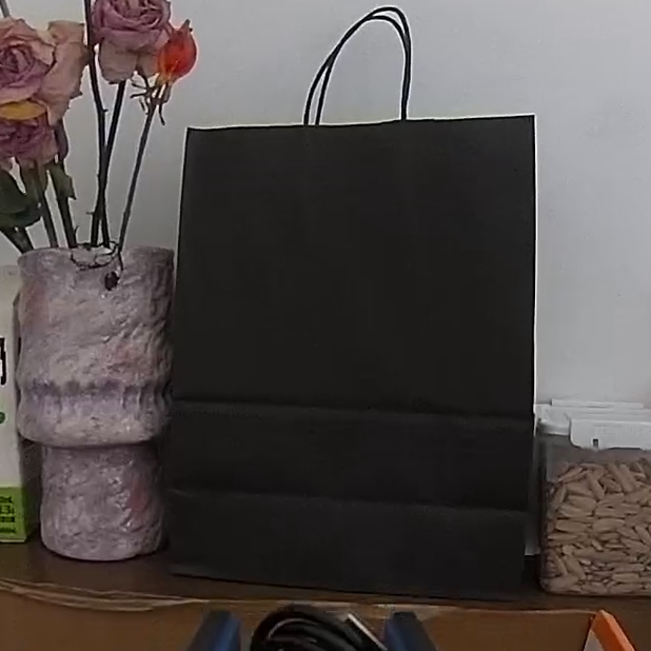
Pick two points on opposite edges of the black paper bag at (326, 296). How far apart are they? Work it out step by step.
True size ≈ 24.7 cm
Endpoints: (176, 287), (533, 310)
Size in pixels = sqrt((533 - 176)^2 + (310 - 287)^2) = 358 px
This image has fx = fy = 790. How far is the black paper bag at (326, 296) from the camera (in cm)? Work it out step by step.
Depth = focal length * true size / size in pixels = 790 * 24.7 / 358 = 54.5 cm
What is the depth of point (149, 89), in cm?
41.9
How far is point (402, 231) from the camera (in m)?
0.510
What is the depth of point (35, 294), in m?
0.561
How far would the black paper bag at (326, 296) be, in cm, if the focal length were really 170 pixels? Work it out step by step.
Depth = focal length * true size / size in pixels = 170 * 24.7 / 358 = 11.7 cm
